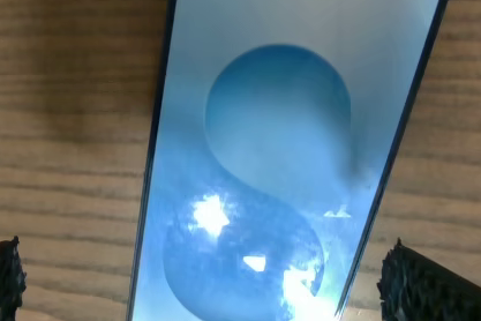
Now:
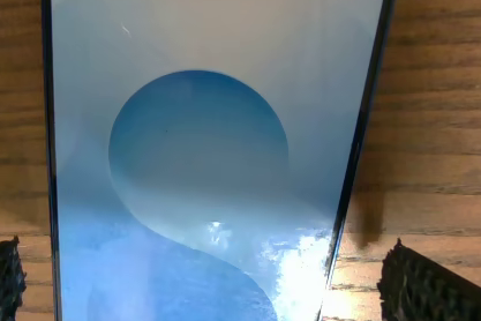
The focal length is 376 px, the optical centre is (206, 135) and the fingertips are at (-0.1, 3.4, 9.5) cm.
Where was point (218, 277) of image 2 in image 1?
[281, 219]
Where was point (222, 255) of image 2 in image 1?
[286, 201]
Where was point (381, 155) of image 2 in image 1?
[421, 128]
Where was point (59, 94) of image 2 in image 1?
[173, 54]
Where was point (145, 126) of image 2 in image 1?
[240, 87]
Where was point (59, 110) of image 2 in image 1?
[171, 68]
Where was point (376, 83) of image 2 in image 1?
[425, 71]
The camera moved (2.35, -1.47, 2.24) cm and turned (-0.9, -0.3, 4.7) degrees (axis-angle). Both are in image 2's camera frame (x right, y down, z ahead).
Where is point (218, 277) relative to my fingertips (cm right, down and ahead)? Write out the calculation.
Same point in image 1: (281, 219)
Lens distortion: small
Corrected for the turn = (281, 219) rotated by (0.9, 0.3, -4.7) degrees = (289, 206)
Parallax in x = 289 − 218 = 71 px
Pixels from centre = 289 − 206 = 83 px
Depth = (focal length × move right − pixels from centre × move ahead) / parallax = (376 × 2.35 − 83 × 2.24) / 71 = (883.6 − 185.92) / 71 = 697.68 / 71 = 9.8 cm
Right of the camera = (x − centre x) × depth / focal length = (218 − 206) × 9.8 / 376 = 0.3 cm
Down from the camera = (y − centre y) × depth / focal length = (277 − 135) × 9.8 / 376 = 3.7 cm
Offset = (right, down, depth) − fingertips = (0.3, 3.7, 9.8) − (-0.1, 3.4, 9.5) = (0.4, 0.3, 0.3) cm
Between the fingers? yes
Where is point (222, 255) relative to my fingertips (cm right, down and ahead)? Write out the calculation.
Same point in image 1: (286, 201)
Lens distortion: small
Corrected for the turn = (286, 201) rotated by (0.9, 0.3, -4.7) degrees = (293, 188)
Parallax in x = 293 − 222 = 71 px
Pixels from centre = 293 − 206 = 87 px
Depth = (focal length × move right − pixels from centre × move ahead) / parallax = (376 × 2.35 − 87 × 2.24) / 71 = (883.6 − 194.88) / 71 = 688.72 / 71 = 9.7 cm
Right of the camera = (x − centre x) × depth / focal length = (222 − 206) × 9.7 / 376 = 0.4 cm
Down from the camera = (y − centre y) × depth / focal length = (255 − 135) × 9.7 / 376 = 3.1 cm
Offset = (right, down, depth) − fingertips = (0.4, 3.1, 9.7) − (-0.1, 3.4, 9.5) = (0.5, -0.3, 0.2) cm
Between the fingers? yes
